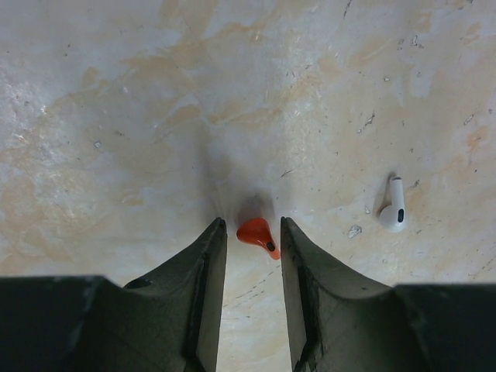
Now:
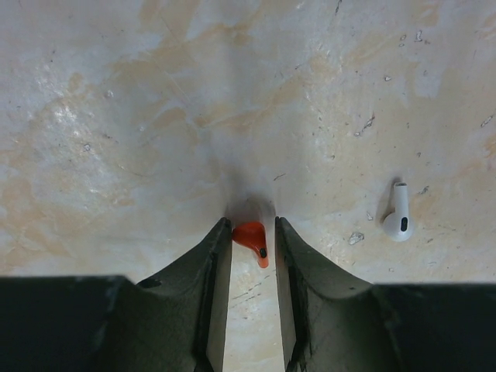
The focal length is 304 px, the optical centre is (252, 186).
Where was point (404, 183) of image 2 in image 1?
[399, 177]
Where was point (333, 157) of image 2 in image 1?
[337, 153]
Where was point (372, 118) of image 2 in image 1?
[372, 116]
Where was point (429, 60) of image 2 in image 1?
[423, 62]
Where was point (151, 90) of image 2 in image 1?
[167, 86]
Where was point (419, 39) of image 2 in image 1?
[415, 44]
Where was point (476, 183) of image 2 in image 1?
[459, 176]
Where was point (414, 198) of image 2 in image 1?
[406, 191]
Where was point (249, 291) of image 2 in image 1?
[253, 288]
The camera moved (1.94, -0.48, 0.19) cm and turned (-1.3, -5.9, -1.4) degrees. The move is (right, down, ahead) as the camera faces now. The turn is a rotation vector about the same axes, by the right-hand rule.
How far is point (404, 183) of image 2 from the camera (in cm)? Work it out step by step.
Match in image 1: (399, 177)
Lens distortion: small
Without the rotation = (399, 177) rotated by (1.3, 5.9, 1.4) degrees = (440, 174)
Shift in x = 440 − 404 = 36 px
Pixels from centre = 440 − 252 = 188 px
Depth = (focal length × move right − pixels from centre × move ahead) / shift = (304 × 1.94 − 188 × 0.19) / 36 = (589.76 − 35.72) / 36 = 554.04 / 36 = 15.4 cm
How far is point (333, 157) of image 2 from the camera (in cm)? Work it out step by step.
Match in image 1: (337, 153)
Lens distortion: small
Without the rotation = (337, 153) rotated by (1.3, 5.9, 1.4) degrees = (373, 147)
Shift in x = 373 − 333 = 40 px
Pixels from centre = 373 − 252 = 121 px
Depth = (focal length × move right − pixels from centre × move ahead) / shift = (304 × 1.94 − 121 × 0.19) / 40 = (589.76 − 22.99) / 40 = 566.77 / 40 = 14.2 cm
